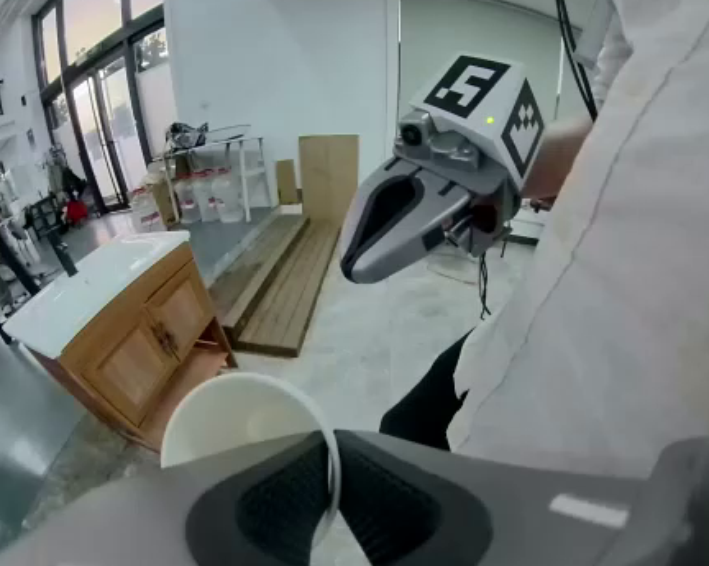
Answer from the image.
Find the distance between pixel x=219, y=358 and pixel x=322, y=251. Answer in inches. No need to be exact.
It comes to 50 inches.
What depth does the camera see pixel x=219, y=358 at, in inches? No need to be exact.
Depth: 42 inches.
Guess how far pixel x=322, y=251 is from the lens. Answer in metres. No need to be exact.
Looks like 2.10 metres.
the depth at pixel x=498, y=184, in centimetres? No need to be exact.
It's 16 centimetres away.
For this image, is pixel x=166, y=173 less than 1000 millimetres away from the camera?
no
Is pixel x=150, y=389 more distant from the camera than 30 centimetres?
yes
